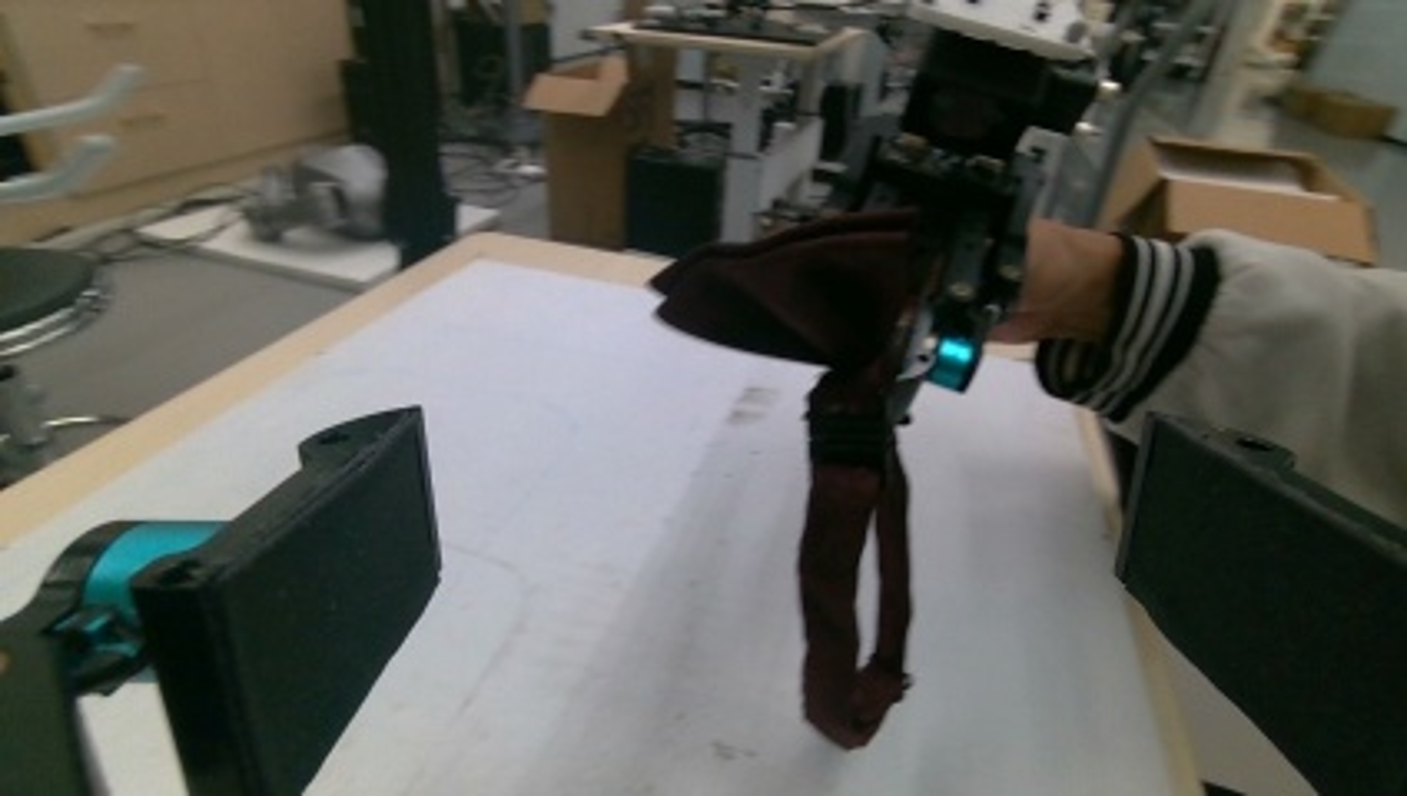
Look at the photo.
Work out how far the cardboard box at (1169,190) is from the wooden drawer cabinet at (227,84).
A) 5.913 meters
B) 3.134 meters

B

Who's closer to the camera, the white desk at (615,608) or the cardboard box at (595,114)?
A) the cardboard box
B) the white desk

B

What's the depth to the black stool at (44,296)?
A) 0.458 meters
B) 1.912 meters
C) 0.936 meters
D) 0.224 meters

C

